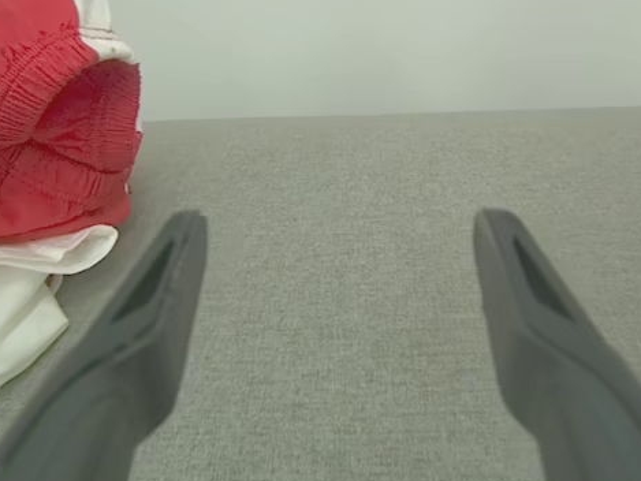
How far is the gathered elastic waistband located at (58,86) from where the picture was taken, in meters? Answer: 0.252 meters.
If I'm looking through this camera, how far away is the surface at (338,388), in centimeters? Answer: 25.3 centimeters.
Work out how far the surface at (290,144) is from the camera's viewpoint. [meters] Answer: 0.441 meters.
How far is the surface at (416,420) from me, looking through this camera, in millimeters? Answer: 240 millimeters.
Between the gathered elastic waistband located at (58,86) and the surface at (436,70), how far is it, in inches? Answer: 17.9 inches.
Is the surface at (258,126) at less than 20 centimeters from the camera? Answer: No.
